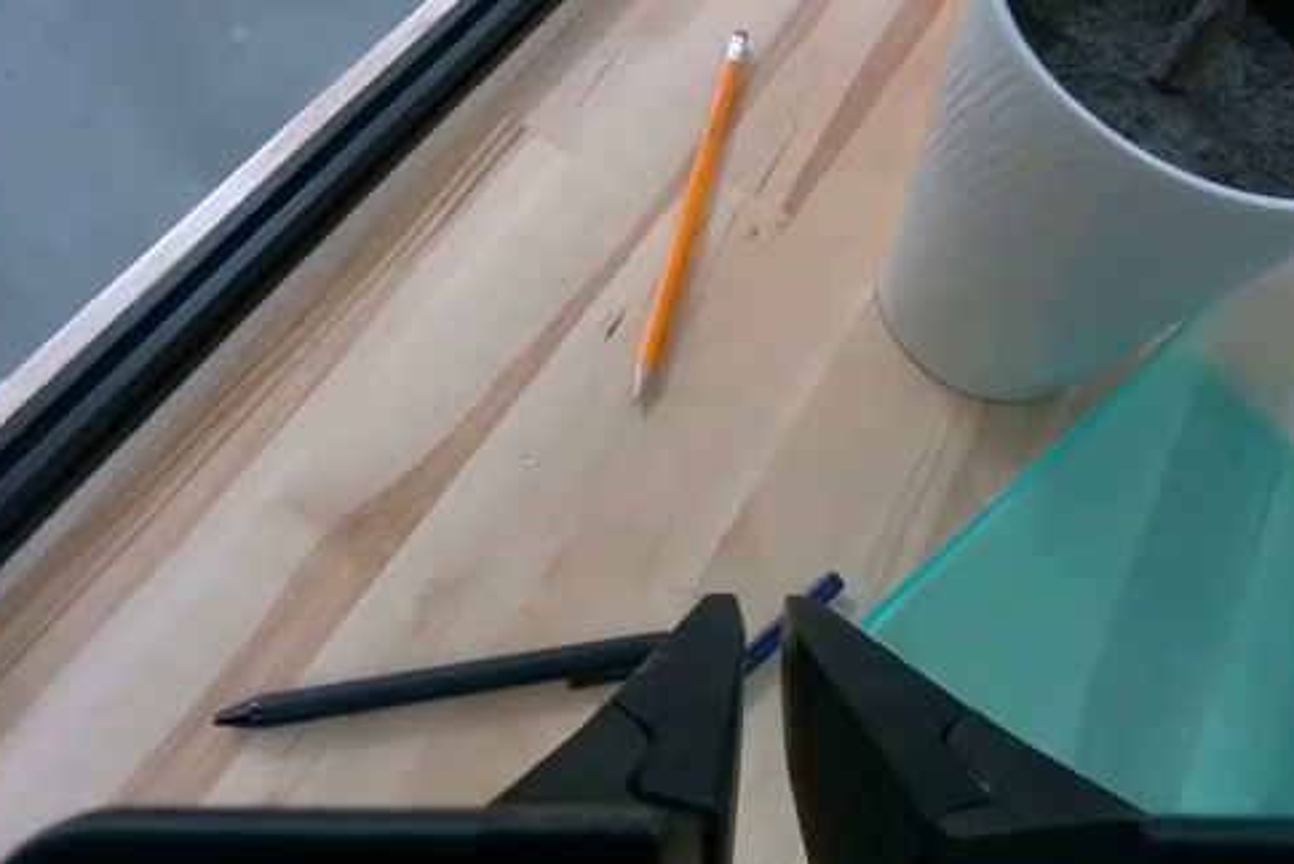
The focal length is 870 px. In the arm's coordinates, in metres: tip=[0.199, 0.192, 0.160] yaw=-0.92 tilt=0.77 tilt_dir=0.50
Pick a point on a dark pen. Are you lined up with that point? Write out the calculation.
Dark pen: at (453, 678)
Going straight down, the gripper lands at: (655, 770)
Offset right in the picture ≈ -0.063 m
Offset up in the picture ≈ 0.025 m
Picture right, in the arm's axes = (cos(yaw), sin(yaw)) = (cos(-0.92), sin(-0.92)) = (0.606, -0.796)
Picture up, in the arm's axes = (-sin(yaw), cos(yaw)) = (0.796, 0.606)
Move = offset right * picture right + offset up * picture up = -0.063 * (0.606, -0.796) + 0.025 * (0.796, 0.606) = (-0.018, 0.065) m
Goal = tip + move = (0.199, 0.192) + (-0.018, 0.065) = (0.181, 0.257) m
Distance to move = sqrt((-0.018)^2 + 0.065^2) = 0.067 m
Lined up (within 0.02 m)? 0.067 >= 0.02, so no
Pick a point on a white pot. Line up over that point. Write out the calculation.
White pot: at (1118, 185)
Going straight down, the gripper lands at: (655, 770)
Offset right in the picture ≈ 0.102 m
Offset up in the picture ≈ 0.127 m
Picture right, in the arm's axes = (cos(yaw), sin(yaw)) = (cos(-0.92), sin(-0.92)) = (0.606, -0.796)
Picture up, in the arm's axes = (-sin(yaw), cos(yaw)) = (0.796, 0.606)
Move = offset right * picture right + offset up * picture up = 0.102 * (0.606, -0.796) + 0.127 * (0.796, 0.606) = (0.163, -0.004) m
Goal = tip + move = (0.199, 0.192) + (0.163, -0.004) = (0.362, 0.188) m
Distance to move = sqrt(0.163^2 + (-0.004)^2) = 0.163 m
Lined up to begin with (within 0.02 m)? 0.163 >= 0.02, so no
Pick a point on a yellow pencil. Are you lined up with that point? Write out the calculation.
Yellow pencil: at (685, 228)
Going straight down, the gripper lands at: (655, 770)
Offset right in the picture ≈ 0.008 m
Offset up in the picture ≈ 0.199 m
Picture right, in the arm's axes = (cos(yaw), sin(yaw)) = (cos(-0.92), sin(-0.92)) = (0.606, -0.796)
Picture up, in the arm's axes = (-sin(yaw), cos(yaw)) = (0.796, 0.606)
Move = offset right * picture right + offset up * picture up = 0.008 * (0.606, -0.796) + 0.199 * (0.796, 0.606) = (0.163, 0.114) m
Goal = tip + move = (0.199, 0.192) + (0.163, 0.114) = (0.362, 0.306) m
Distance to move = sqrt(0.163^2 + 0.114^2) = 0.199 m
Lined up (within 0.02 m)? 0.199 >= 0.02, so no
